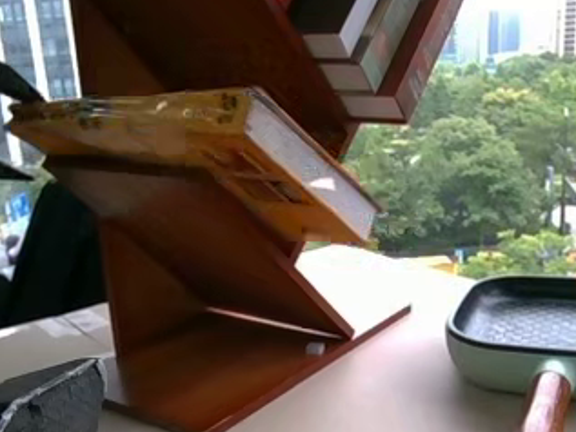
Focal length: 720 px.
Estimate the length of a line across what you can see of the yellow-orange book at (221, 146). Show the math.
True size ≈ 18.4 cm
Endpoints: (80, 98), (369, 196)
Size in the image = √((369 - 80)² + (196 - 98)²) = 305 px
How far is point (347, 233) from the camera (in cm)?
46.5
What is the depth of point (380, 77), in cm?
47.1
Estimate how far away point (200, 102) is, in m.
0.37
